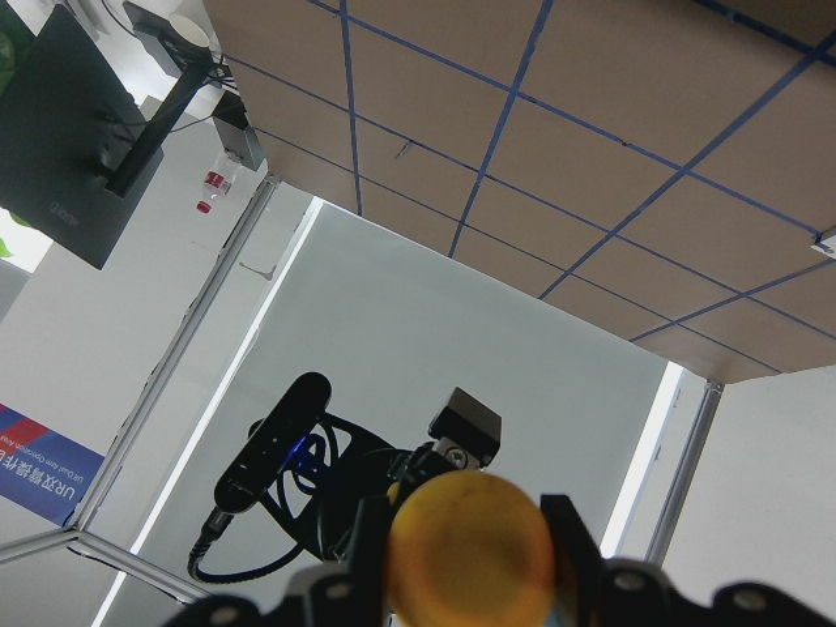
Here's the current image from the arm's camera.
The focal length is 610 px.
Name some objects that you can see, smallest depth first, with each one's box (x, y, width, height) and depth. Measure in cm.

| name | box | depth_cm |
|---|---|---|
| black monitor | [0, 5, 162, 264] | 107.1 |
| clear plastic bottle | [197, 152, 45, 61] | 145.6 |

